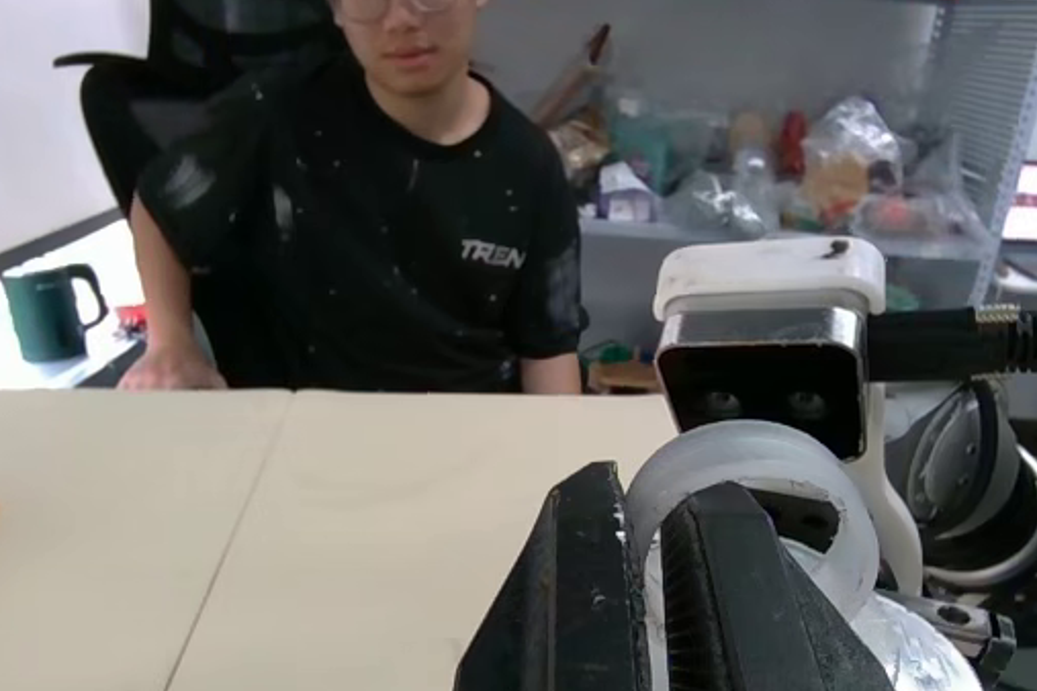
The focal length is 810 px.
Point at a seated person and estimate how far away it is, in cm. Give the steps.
Location: (395, 178)
Edges: (154, 160), (561, 165)
Size in the image = √((561 - 154)² + (165 - 160)²) = 407 px
Real size ≈ 46.5 cm
Distance = focal length × real size / size in the image = 810 × 46.5 / 407 = 92.5 cm
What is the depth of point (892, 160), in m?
1.513
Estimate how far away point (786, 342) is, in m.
0.152
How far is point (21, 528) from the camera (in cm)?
48.3
